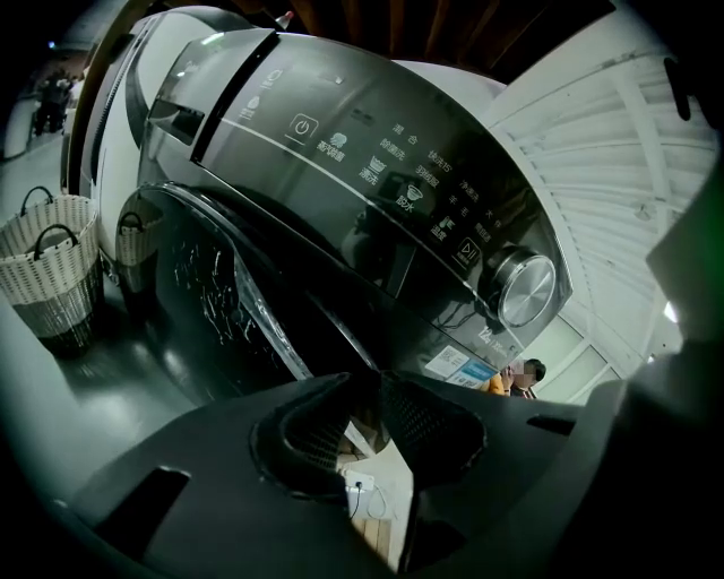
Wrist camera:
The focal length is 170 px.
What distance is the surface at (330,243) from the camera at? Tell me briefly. Estimated at 0.110 meters.
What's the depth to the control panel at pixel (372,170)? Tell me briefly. The camera is 0.089 meters from the control panel at pixel (372,170).
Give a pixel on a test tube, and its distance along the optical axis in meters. I can't find the test tube in this picture.
